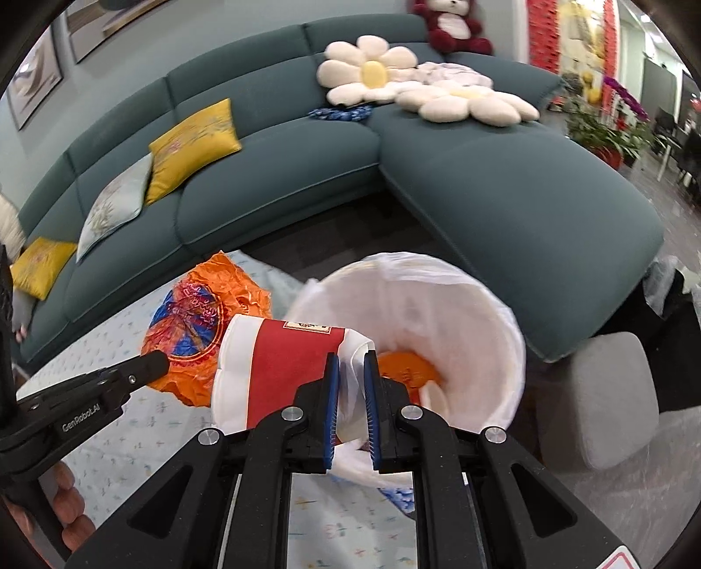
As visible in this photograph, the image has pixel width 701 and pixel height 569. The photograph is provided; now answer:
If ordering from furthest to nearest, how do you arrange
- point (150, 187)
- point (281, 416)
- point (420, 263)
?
1. point (150, 187)
2. point (420, 263)
3. point (281, 416)

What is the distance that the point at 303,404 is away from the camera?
84 mm

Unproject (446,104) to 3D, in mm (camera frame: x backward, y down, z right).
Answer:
(-645, -584, 290)

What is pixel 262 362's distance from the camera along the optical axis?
0.444 ft

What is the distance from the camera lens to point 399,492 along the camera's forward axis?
371 mm

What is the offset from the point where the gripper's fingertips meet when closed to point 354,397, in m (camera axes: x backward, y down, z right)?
(0.011, 0.010, 0.000)

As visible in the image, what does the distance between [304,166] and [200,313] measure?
2.274 ft

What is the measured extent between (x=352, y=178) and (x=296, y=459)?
855 mm

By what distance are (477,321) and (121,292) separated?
1074 millimetres

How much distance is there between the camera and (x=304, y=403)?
84 millimetres

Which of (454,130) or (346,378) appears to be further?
(454,130)

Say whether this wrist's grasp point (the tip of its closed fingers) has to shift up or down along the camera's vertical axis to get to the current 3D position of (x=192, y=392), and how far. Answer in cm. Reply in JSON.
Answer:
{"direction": "down", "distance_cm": 3.2}

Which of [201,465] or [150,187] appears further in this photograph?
[150,187]

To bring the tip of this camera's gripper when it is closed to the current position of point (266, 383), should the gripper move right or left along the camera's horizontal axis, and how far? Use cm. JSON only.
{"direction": "left", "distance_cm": 4.5}

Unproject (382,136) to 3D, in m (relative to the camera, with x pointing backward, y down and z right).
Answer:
(-0.771, -0.514, 0.099)

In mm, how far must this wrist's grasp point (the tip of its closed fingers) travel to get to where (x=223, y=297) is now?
125

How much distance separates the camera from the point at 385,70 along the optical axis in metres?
0.968

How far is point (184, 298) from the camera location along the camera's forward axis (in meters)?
0.184

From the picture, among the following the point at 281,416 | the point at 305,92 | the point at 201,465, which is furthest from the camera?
the point at 305,92

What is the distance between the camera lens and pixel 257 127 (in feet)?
3.249

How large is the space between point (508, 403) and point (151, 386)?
0.970 feet

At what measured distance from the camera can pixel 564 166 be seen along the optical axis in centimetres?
49.4

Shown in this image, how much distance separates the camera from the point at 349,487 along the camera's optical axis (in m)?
0.274

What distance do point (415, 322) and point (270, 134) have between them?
904mm

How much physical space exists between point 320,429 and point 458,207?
556mm

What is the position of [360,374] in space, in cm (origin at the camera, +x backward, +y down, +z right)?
(-11.9, 3.6, 0.4)

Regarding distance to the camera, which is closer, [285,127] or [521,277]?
[521,277]
